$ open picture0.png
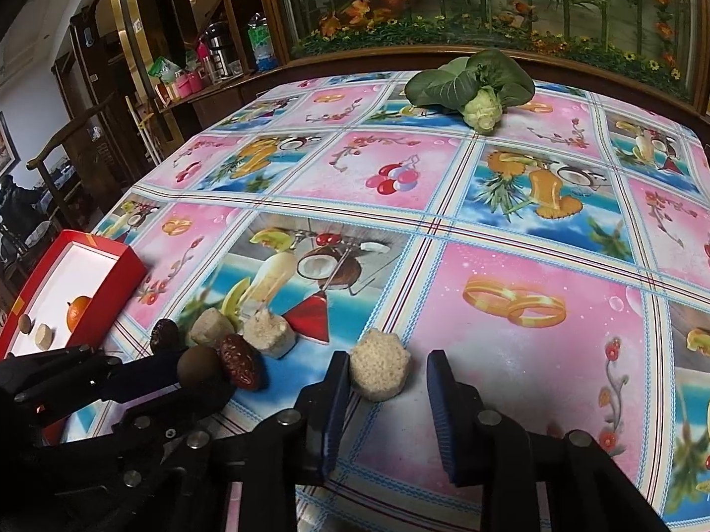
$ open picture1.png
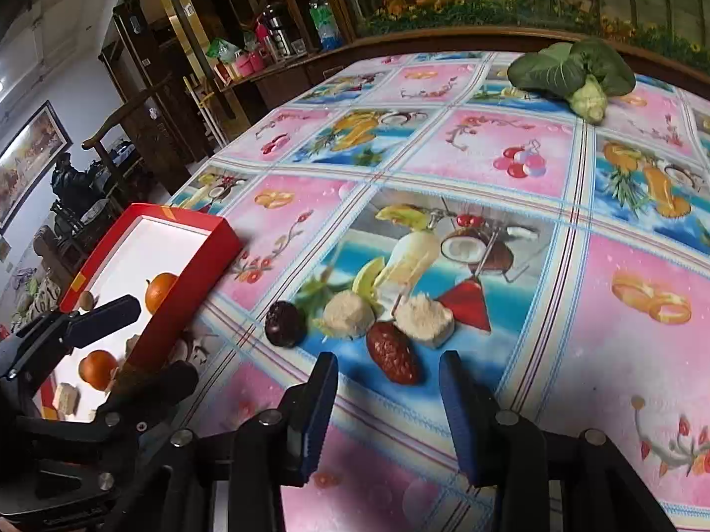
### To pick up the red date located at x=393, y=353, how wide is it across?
~0.7 inches

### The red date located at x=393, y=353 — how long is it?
~1.3 inches

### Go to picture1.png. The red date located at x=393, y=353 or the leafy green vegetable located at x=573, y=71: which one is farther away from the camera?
The leafy green vegetable

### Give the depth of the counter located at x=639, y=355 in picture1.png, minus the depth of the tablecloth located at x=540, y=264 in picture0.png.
-2.1 inches

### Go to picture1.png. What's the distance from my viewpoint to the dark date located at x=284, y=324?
~5.8 inches

